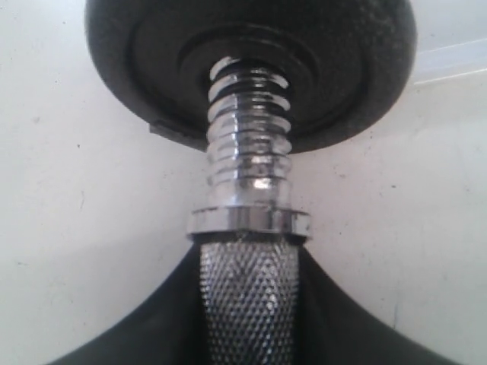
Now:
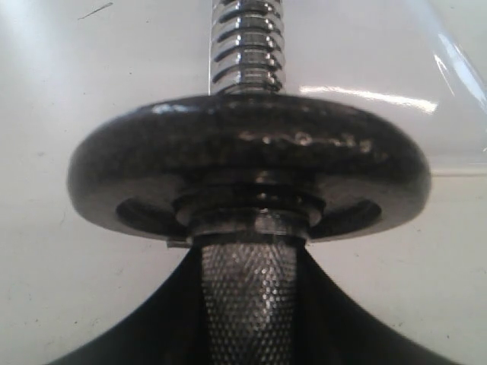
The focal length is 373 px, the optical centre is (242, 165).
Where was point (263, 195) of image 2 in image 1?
moved
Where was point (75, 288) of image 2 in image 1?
[110, 277]
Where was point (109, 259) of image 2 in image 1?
[140, 237]
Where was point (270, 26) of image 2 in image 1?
out of view
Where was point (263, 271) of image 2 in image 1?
moved
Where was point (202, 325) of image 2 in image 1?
on the gripper
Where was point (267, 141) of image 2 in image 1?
moved
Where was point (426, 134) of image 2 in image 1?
out of view
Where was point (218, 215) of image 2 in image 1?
moved
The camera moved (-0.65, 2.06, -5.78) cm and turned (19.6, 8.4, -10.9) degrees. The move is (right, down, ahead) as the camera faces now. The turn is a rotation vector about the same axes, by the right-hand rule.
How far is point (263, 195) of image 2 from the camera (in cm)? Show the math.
In image 1: it moved, so can't triangulate
Estimated depth ~ 7.4 cm
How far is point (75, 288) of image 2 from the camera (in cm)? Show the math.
In image 1: (110, 277)
Lens distortion: small
Without the rotation = (110, 277) rotated by (-19.6, -8.4, 10.9) degrees = (-26, 412)
Shift in y = 412 - 288 = 124 px
Pixels from centre = 412 - 165 = 247 px
Depth = (focal length * move down - pixels from centre * move ahead) / shift = (373 * 2.06 - 247 * (-5.78)) / 124 = (768.38 - (-1427.66)) / 124 = 2196.04 / 124 = 17.7 cm
